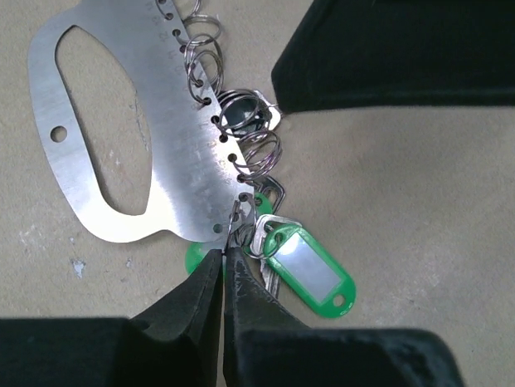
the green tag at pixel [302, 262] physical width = 2.2 centimeters
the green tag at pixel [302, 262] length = 4.8 centimeters
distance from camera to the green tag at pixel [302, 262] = 15.4 centimeters
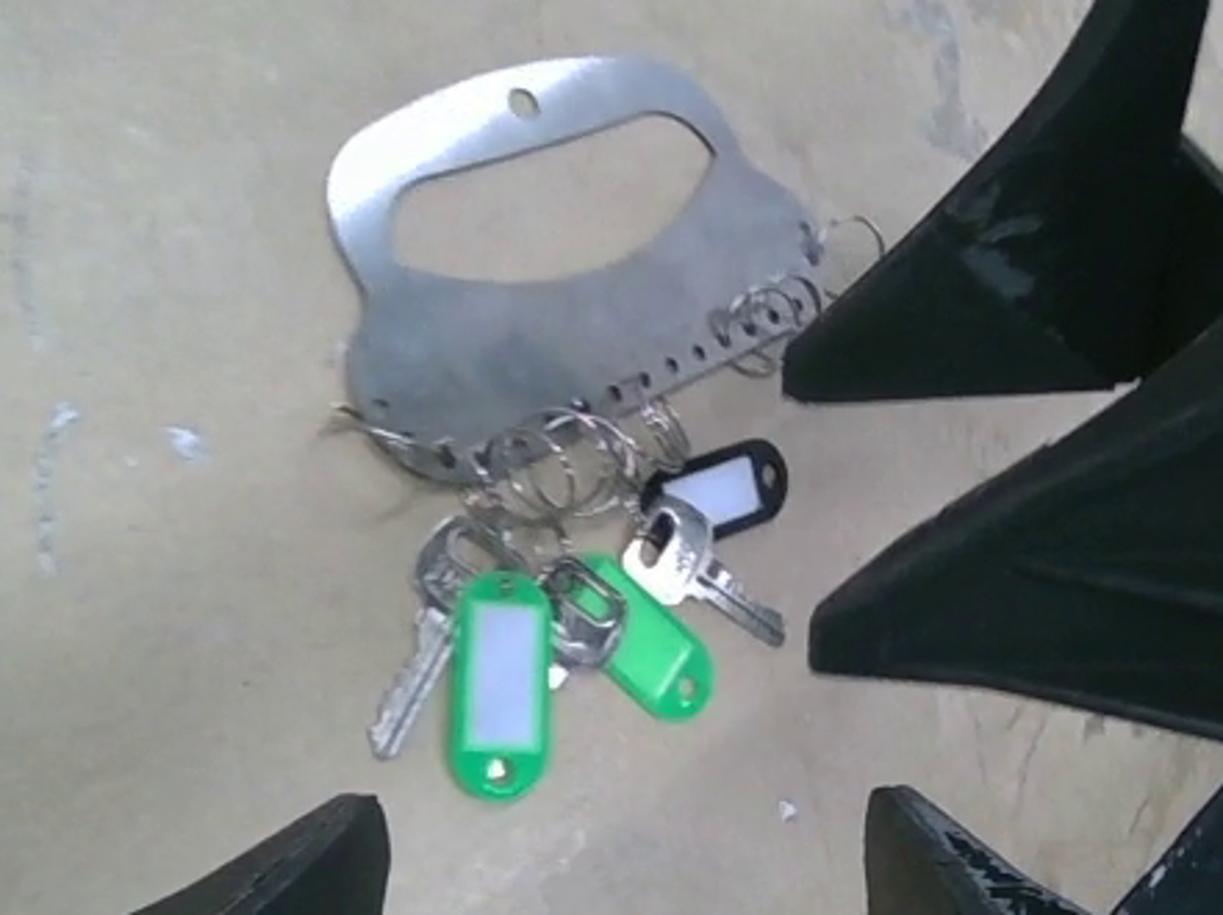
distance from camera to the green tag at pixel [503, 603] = 25.4 centimeters
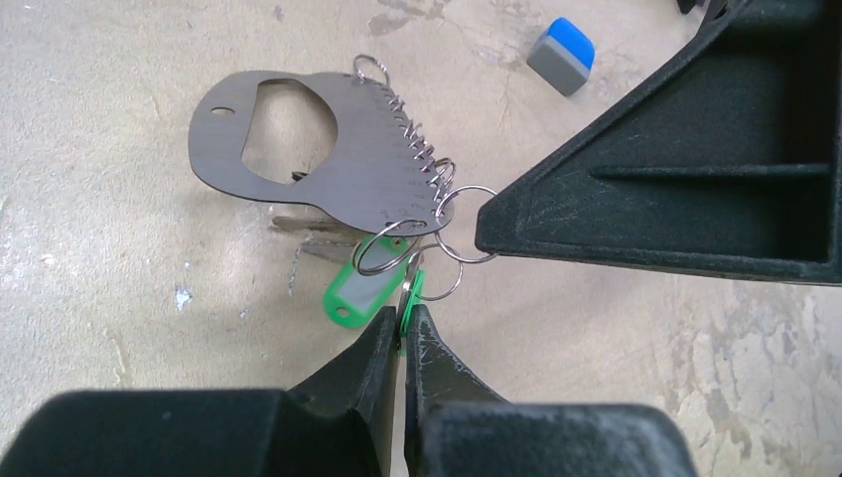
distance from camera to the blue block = 29.9 centimeters
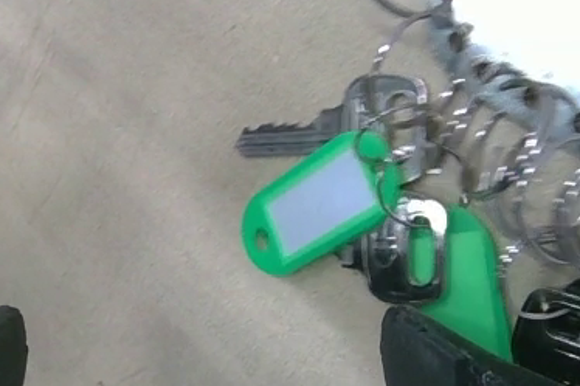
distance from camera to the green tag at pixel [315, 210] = 15.6 centimeters
